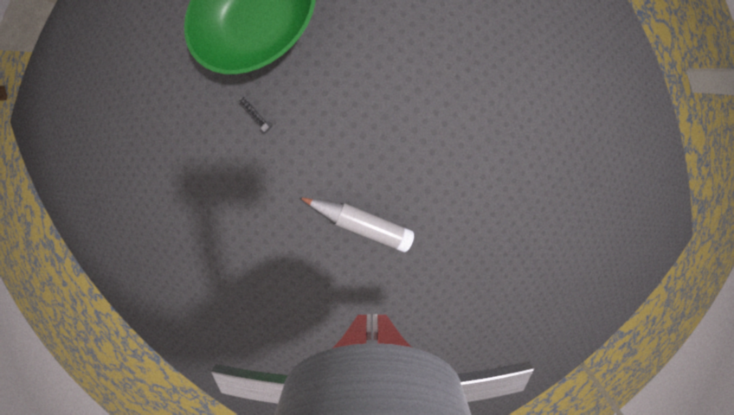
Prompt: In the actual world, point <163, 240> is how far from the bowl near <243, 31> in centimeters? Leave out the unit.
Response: 21.5

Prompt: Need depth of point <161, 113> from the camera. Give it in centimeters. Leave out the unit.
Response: 20.2

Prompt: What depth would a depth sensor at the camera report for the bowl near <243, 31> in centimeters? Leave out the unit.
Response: 18.2

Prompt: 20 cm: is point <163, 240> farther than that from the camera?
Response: Yes

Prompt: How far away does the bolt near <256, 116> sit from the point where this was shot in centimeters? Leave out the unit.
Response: 20.0

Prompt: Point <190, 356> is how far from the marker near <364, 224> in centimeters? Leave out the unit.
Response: 30.1

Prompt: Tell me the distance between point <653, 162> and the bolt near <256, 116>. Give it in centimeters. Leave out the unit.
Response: 44.8

